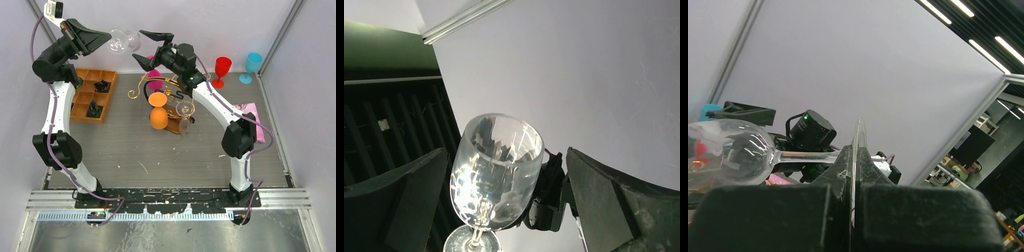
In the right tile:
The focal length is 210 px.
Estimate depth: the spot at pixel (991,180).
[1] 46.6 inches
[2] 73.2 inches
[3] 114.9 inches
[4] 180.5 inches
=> 4
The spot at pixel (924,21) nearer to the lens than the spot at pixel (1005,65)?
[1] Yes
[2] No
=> 1
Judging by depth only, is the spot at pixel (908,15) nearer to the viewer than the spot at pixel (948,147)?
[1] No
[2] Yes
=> 2
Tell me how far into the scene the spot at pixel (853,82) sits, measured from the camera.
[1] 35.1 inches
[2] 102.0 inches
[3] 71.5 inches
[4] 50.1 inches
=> 1
